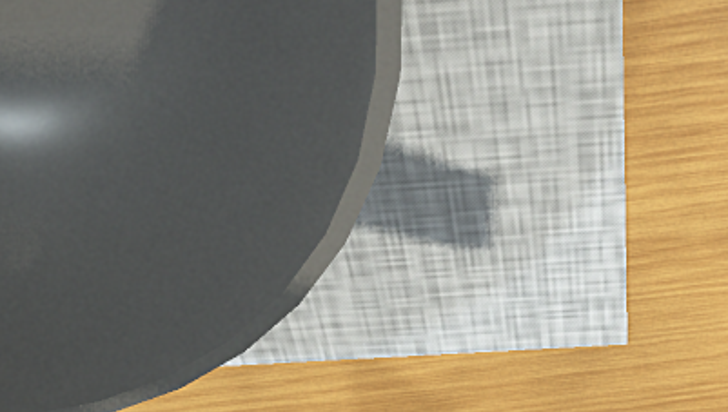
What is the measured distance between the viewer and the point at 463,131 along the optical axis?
18.6 centimetres

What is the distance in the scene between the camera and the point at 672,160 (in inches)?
7.27

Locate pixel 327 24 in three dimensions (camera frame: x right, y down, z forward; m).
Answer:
(-0.005, -0.028, 0.146)

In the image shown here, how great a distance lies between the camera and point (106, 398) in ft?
0.516

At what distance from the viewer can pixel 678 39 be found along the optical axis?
170mm

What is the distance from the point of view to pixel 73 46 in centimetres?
18.2

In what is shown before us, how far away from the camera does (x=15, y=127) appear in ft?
0.616

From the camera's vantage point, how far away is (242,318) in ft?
0.482

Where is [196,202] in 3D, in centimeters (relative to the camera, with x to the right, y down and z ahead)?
(-2.9, -0.1, 17.1)

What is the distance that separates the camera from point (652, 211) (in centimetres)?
19.2
